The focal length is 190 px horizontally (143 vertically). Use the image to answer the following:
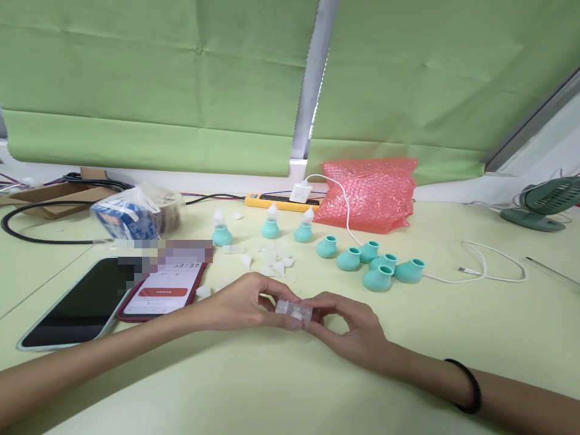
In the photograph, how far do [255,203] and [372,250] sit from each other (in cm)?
31.8

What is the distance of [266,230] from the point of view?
391 mm

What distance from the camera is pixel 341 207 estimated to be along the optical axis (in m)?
0.47

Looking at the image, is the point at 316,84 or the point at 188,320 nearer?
the point at 188,320

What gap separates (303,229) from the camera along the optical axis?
385mm

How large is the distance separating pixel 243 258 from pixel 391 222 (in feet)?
1.12

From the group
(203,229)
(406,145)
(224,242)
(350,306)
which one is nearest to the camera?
(350,306)

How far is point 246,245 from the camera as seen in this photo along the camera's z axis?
0.36 meters

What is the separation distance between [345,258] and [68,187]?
2.236 feet

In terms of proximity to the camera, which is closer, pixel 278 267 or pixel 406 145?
pixel 278 267

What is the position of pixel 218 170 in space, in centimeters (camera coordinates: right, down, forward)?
(-19.7, -17.2, 51.7)

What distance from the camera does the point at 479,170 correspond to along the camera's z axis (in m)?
0.70

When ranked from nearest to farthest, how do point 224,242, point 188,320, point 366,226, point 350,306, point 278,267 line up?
1. point 188,320
2. point 350,306
3. point 278,267
4. point 224,242
5. point 366,226

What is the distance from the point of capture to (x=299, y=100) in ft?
1.60

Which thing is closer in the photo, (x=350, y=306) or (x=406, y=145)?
(x=350, y=306)

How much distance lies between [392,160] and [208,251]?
0.53 metres

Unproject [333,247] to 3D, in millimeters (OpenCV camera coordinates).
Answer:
(77, 72, 356)

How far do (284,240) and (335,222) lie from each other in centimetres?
14.4

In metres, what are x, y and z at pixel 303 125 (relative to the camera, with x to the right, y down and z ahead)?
(0.037, -0.341, 0.548)

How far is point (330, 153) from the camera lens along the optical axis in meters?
0.54

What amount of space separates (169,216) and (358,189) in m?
0.41

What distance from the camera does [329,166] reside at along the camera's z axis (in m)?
0.53

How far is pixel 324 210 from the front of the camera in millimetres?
477
